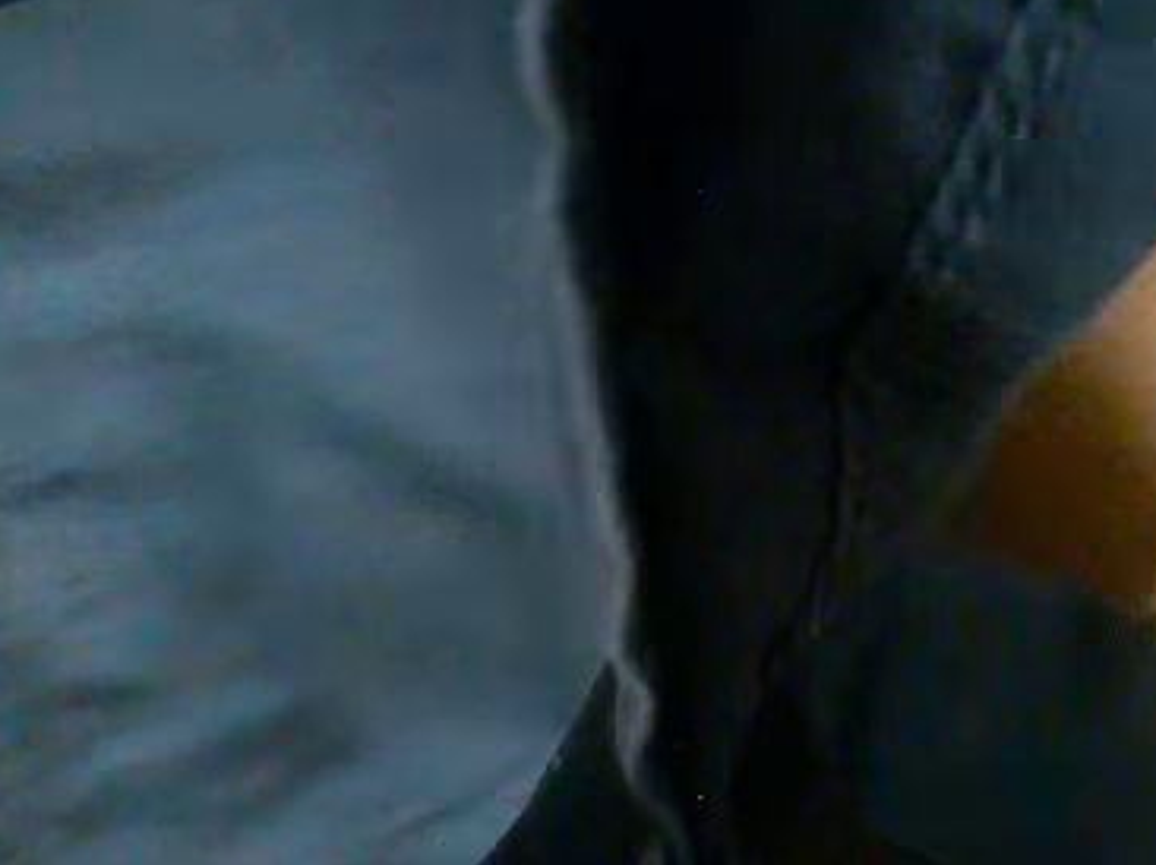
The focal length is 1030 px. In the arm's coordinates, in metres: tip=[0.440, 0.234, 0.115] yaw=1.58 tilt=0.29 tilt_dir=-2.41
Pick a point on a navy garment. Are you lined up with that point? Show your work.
Navy garment: pixel (421, 203)
Where the gripper would land: (803, 354)
Gap right in the picture ≈ -0.079 m
Gap up in the picture ≈ 0.029 m
Picture right, in the arm's axes = (cos(yaw), sin(yaw)) = (cos(1.58), sin(1.58)) = (-0.009, 1.000)
Picture up, in the arm's axes = (-sin(yaw), cos(yaw)) = (-1.000, -0.009)
Move = gap right × picture right + gap up × picture up = -0.079 × (-0.009, 1.000) + 0.029 × (-1.000, -0.009) = (-0.028, -0.079) m
Target = tip + move = (0.440, 0.234) + (-0.028, -0.079) = (0.412, 0.155) m
Length of the move = √((-0.028)² + (-0.079)²) = 0.084 m
Lined up (within 0.02 m)? 0.084 ≥ 0.02, so no
